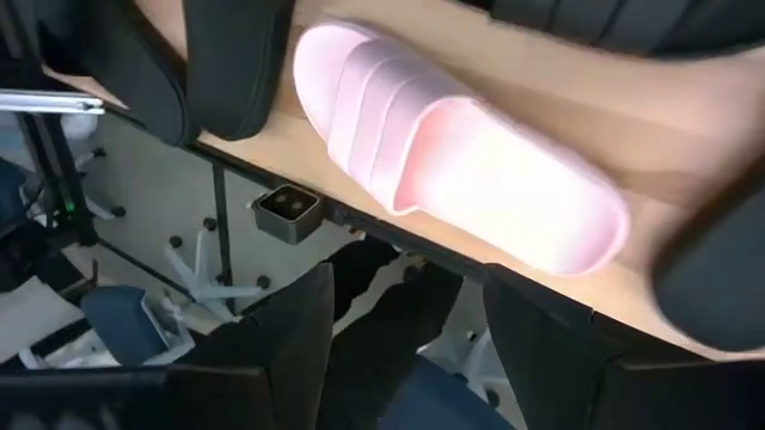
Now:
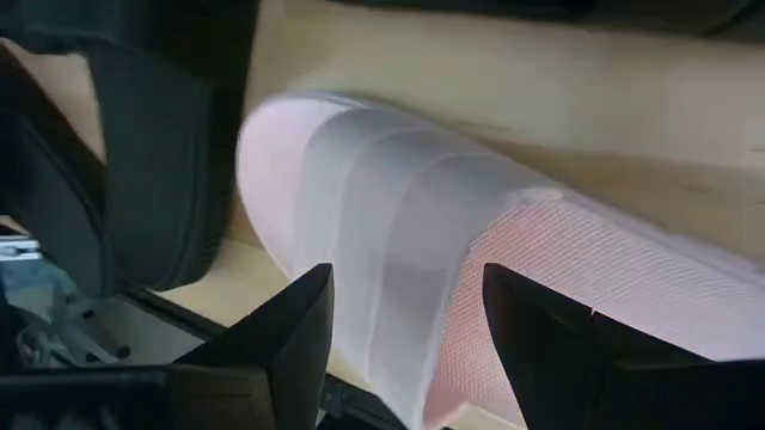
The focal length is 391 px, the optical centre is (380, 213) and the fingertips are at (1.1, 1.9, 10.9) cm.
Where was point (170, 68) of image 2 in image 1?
out of view
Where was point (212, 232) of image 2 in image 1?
[267, 105]
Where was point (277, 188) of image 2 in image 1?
[321, 80]
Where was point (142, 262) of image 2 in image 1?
[219, 121]
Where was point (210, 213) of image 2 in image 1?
[267, 91]
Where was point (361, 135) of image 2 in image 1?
[378, 57]
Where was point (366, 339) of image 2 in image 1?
[369, 168]
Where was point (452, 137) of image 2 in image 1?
[425, 62]
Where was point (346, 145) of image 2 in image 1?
[368, 62]
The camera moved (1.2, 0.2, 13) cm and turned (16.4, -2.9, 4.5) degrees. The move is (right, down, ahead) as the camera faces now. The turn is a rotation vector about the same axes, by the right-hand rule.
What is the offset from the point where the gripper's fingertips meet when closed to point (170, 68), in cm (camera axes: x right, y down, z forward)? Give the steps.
In image 1: out of view, so can't triangulate
Depth by eye ≈ 17.6 cm
Right of the camera ≈ -9.6 cm
Down from the camera ≈ -6.6 cm
From the fingertips = (right, down, depth) − fingertips = (-9.6, -6.6, 17.6) − (1.1, 1.9, 10.9) = (-10.7, -8.5, 6.7) cm
Would closing now pinch that exact spot? no
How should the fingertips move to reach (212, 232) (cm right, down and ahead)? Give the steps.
In image 1: (267, 105)
Lens distortion: small
Without the rotation = (267, 105) rotated by (-16.4, 2.9, -4.5) degrees = (288, 228)
Parallax in x = 288 − 212 = 76 px
Pixels from centre = 288 − 380 = -92 px
Depth = (focal length × move right − pixels from centre × move ahead) ÷ parallax = (391 × 1.2 − (-92) × 13) ÷ 76 = (469.2 − (-1196)) ÷ 76 = 1665.2 ÷ 76 = 21.9 cm
Right of the camera = (x − centre x) × depth ÷ focal length = (212 − 380) × 21.9 ÷ 391 = -9.4 cm
Down from the camera = (y − centre y) × depth ÷ focal length = (232 − 213) × 21.9 ÷ 391 = 1.1 cm
From the fingertips = (right, down, depth) − fingertips = (-9.4, 1.1, 21.9) − (1.1, 1.9, 10.9) = (-10.5, -0.8, 11.0) cm
Would closing now pinch that exact spot? no
